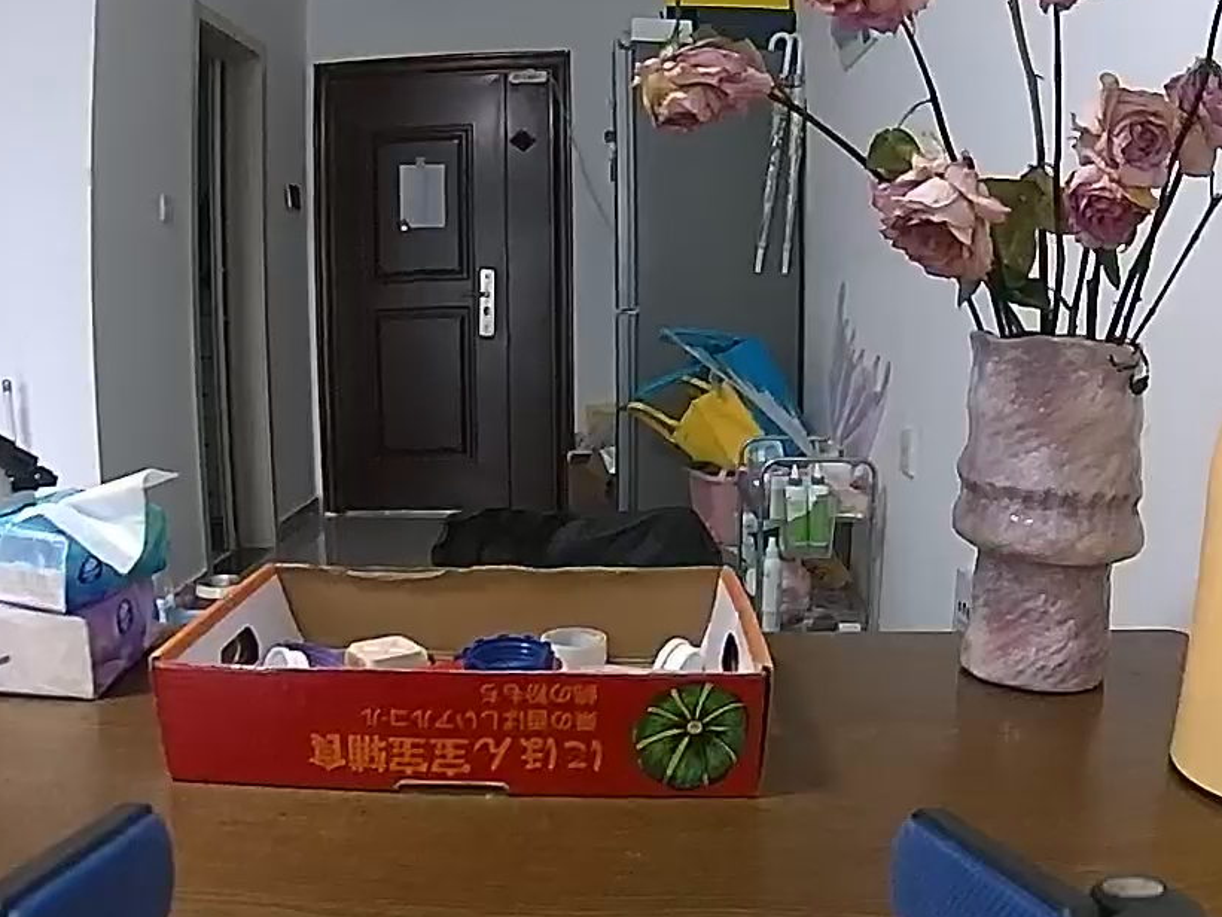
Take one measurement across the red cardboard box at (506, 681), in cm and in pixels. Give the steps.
True size ≈ 33.0 cm
Endpoints: (152, 679), (770, 683)
Apparent size = √((770 - 152)² + (683 - 679)²) = 618 px
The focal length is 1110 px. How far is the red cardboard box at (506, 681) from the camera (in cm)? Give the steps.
Distance = focal length × true size / apparent size = 1110 × 33.0 / 618 = 59.3 cm
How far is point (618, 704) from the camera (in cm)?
56.4
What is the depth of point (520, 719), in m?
0.570
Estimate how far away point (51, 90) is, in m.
2.726
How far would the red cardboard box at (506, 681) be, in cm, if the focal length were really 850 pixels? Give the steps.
Distance = focal length × true size / apparent size = 850 × 33.0 / 618 = 45.4 cm
